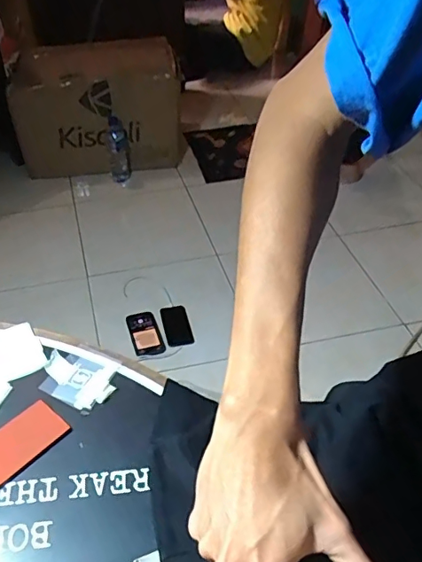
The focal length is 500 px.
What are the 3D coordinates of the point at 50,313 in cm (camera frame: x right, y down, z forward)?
(-47.1, 9.6, 142.8)

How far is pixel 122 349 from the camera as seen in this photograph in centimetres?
122.1

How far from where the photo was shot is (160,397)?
0.507 metres

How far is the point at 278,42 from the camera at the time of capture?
8.375 feet

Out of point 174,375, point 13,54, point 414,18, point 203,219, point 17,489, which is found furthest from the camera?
point 13,54

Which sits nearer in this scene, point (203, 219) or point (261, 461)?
point (261, 461)

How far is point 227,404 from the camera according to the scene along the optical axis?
0.335 meters

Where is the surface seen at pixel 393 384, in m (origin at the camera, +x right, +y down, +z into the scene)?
(0.189, 0.109, 0.529)

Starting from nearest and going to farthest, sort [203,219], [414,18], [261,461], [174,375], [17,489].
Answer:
[414,18]
[261,461]
[17,489]
[174,375]
[203,219]

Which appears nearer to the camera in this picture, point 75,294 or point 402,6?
point 402,6

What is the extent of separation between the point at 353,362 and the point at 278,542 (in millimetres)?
1068

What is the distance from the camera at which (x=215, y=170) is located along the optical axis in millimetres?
1839

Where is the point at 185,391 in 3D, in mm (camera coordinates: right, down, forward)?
(-27, 116, 513)

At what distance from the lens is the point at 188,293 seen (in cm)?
139.8

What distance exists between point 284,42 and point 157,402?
2.453 meters

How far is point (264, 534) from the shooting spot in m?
0.296

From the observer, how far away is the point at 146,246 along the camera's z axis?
1.566 metres

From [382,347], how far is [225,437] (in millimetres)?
1089

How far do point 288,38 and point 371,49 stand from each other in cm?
250.5

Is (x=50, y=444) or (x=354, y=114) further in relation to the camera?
(x=50, y=444)

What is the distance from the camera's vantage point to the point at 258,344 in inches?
13.67

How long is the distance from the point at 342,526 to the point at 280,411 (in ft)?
0.259

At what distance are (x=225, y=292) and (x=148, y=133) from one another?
0.723 m
